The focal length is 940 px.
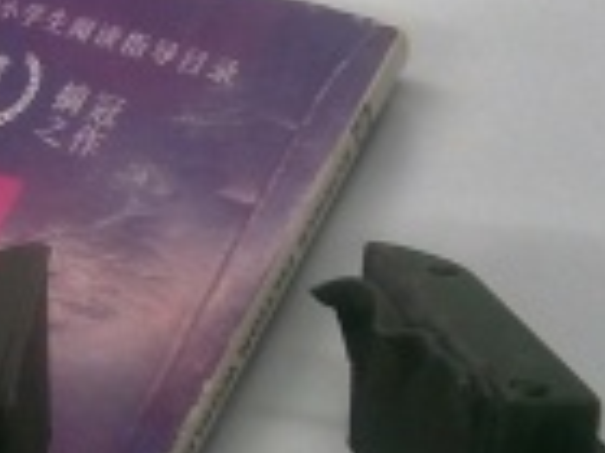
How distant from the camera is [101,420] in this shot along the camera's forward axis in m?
0.130

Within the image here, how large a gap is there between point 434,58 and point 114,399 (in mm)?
70

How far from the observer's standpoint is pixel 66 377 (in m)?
0.134

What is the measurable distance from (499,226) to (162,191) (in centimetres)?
4.8

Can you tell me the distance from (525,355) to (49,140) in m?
0.095

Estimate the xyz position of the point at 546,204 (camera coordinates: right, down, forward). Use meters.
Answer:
(0.032, -0.003, 0.135)

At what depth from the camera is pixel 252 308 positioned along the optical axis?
133 mm

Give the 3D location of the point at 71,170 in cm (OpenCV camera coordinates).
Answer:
(-3.7, -0.9, 14.7)

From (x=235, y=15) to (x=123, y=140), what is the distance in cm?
2.7

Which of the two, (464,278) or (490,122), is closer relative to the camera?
(464,278)

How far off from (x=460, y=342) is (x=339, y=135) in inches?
2.46

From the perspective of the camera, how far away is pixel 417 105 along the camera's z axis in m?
0.146

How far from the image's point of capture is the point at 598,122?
0.138m

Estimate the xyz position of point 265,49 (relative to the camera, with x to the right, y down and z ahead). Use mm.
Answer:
(-6, -27, 147)

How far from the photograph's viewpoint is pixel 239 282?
0.134 m

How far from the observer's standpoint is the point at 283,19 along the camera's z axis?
14.8 centimetres

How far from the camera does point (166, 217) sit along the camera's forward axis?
0.461 feet

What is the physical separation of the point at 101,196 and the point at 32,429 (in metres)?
0.066

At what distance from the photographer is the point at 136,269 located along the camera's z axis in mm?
138
